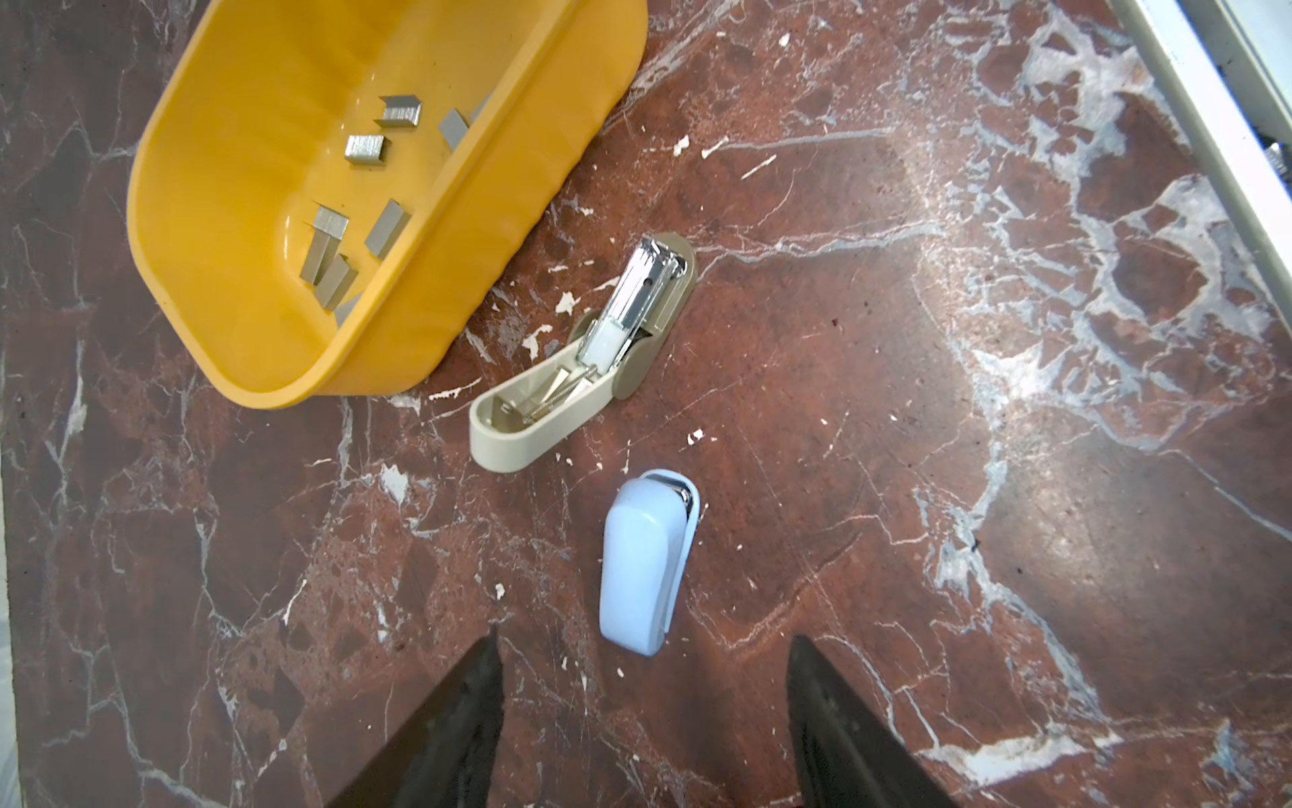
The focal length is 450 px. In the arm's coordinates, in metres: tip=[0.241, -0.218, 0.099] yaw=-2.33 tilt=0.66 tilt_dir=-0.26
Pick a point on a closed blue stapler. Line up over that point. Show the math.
Closed blue stapler: at (647, 567)
Going straight down, the gripper lands at: (720, 562)
Gap right in the image: about -0.018 m
Gap up in the image: about 0.005 m
Image right, in the arm's axes = (cos(yaw), sin(yaw)) = (cos(-2.33), sin(-2.33)) = (-0.688, -0.725)
Image up, in the arm's axes = (-sin(yaw), cos(yaw)) = (0.725, -0.688)
Move = gap right * image right + gap up * image up = -0.018 * (-0.688, -0.725) + 0.005 * (0.725, -0.688) = (0.016, 0.010) m
Goal = tip + move = (0.241, -0.218) + (0.016, 0.010) = (0.257, -0.208) m
Length of the move = sqrt(0.016^2 + 0.010^2) = 0.019 m
Lined up to begin with (within 0.02 m)? 0.019 < 0.02, so yes
